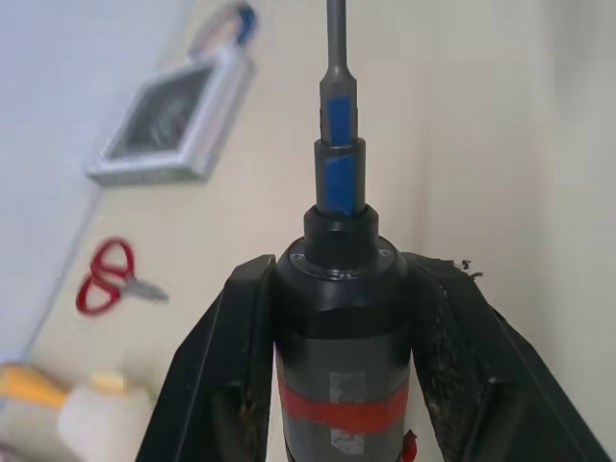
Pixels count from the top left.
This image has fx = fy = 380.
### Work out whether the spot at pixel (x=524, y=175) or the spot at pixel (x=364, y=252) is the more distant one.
spot at pixel (x=524, y=175)

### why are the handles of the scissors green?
they're not green, the scissors' handles are red.

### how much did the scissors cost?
can't tell from the photo

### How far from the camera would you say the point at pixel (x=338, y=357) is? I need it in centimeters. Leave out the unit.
8

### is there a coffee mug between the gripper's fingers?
no, the fingers are around a dark cylindrical tool with a thin shaft.

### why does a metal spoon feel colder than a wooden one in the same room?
metal conducts heat away from your hand faster than wood does.

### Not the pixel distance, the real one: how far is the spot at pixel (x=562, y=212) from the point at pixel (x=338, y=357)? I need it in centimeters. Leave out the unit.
17

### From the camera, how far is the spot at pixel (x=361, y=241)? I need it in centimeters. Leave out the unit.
8

